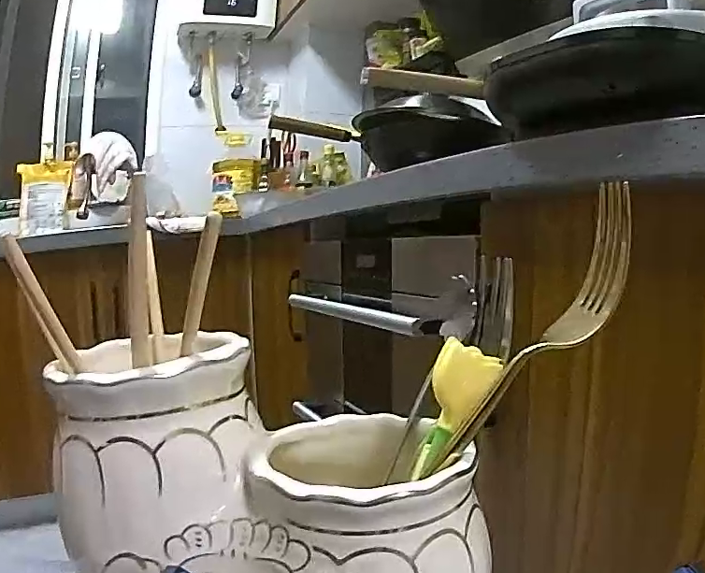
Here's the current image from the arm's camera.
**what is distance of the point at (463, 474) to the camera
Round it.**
0.17 meters

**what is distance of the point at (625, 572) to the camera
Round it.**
0.41 meters

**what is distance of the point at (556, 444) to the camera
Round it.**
0.50 meters

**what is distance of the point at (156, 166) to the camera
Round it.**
1.97 meters

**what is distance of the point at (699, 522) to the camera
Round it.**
0.34 meters

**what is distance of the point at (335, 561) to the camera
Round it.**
0.16 meters

